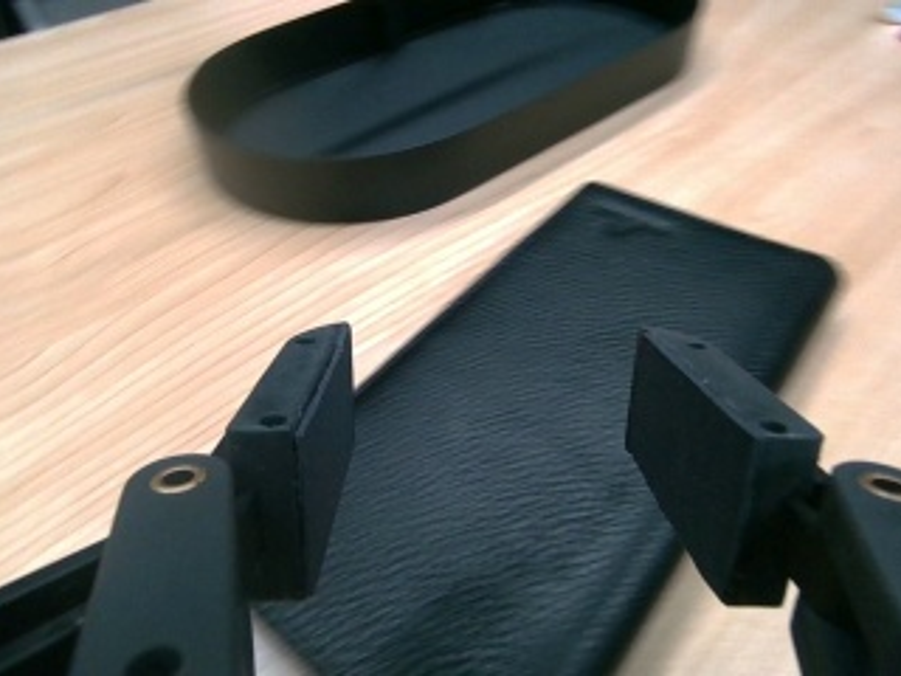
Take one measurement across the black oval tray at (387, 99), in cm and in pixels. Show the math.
Actual size ≈ 19.6 cm
Edges: (192, 111), (612, 111)
Size in the image = 612 - 192 = 420 px
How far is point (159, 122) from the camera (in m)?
0.313
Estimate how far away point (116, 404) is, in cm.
18.7
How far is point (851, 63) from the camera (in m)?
0.338
